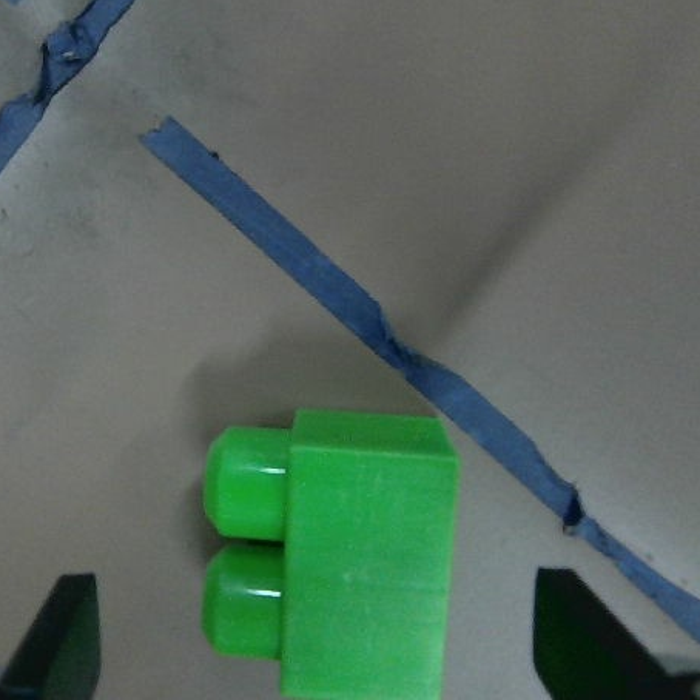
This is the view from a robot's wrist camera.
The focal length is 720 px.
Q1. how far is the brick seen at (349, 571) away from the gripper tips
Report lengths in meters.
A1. 0.009 m

